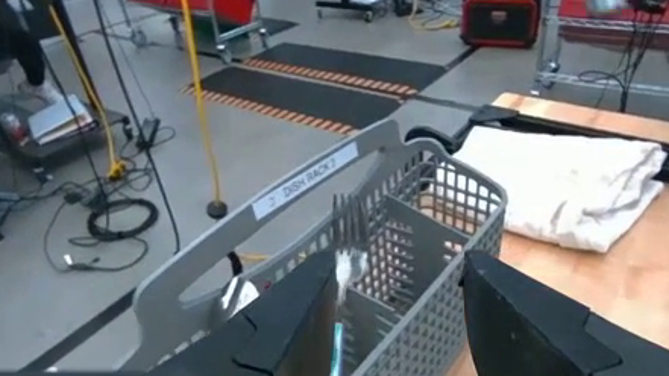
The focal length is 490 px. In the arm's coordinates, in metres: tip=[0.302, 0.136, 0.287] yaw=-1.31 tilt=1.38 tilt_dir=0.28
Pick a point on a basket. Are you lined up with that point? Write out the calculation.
Basket: at (386, 253)
Spot straight below the gripper: below the image
Gap right in the image ≈ -0.005 m
Gap up in the image ≈ 0.266 m
Image right, in the arm's axes = (cos(yaw), sin(yaw)) = (cos(-1.31), sin(-1.31)) = (0.258, -0.966)
Image up, in the arm's axes = (-sin(yaw), cos(yaw)) = (0.966, 0.258)
Move = gap right × image right + gap up × image up = -0.005 × (0.258, -0.966) + 0.266 × (0.966, 0.258) = (0.256, 0.073) m
Target = tip + move = (0.302, 0.136) + (0.256, 0.073) = (0.558, 0.209) m
Length of the move = √(0.256² + 0.073²) = 0.266 m
Lined up (within 0.02 m)? 0.266 ≥ 0.02, so no
